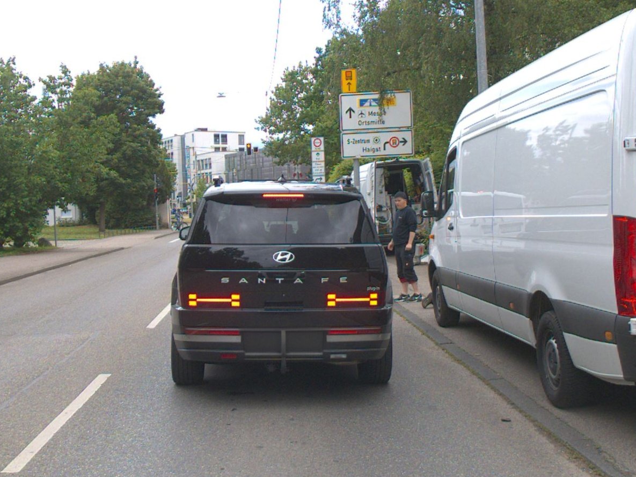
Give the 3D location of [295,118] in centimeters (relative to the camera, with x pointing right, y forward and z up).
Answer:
(-168, 6466, 860)

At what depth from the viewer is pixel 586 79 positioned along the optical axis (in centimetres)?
593

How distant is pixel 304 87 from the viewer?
209 ft

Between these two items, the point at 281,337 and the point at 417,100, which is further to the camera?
the point at 417,100

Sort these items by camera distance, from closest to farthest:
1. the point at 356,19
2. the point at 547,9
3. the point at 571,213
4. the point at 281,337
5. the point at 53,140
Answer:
1. the point at 571,213
2. the point at 281,337
3. the point at 547,9
4. the point at 356,19
5. the point at 53,140

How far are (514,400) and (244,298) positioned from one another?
2.27m

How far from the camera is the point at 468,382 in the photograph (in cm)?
775

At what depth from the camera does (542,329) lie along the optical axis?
7087 millimetres

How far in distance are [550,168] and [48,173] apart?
29.2 m

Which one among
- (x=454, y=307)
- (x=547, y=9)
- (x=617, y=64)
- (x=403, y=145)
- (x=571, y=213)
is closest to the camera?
(x=617, y=64)

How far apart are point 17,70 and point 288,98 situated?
3175 cm

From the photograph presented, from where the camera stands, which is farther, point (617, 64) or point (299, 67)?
point (299, 67)

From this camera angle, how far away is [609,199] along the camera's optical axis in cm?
554

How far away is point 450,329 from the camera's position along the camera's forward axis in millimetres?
10562

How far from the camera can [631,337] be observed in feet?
17.3

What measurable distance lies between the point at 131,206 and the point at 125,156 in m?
13.3

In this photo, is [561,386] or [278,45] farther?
[278,45]

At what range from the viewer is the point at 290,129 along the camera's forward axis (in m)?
63.6

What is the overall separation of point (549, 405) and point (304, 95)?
5692cm

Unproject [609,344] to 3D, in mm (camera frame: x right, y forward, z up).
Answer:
(1856, 5627, -644)

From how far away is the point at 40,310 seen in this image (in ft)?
45.6

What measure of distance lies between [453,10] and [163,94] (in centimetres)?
4344

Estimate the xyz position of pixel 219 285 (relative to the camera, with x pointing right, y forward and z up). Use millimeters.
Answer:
(-758, 6676, -344)
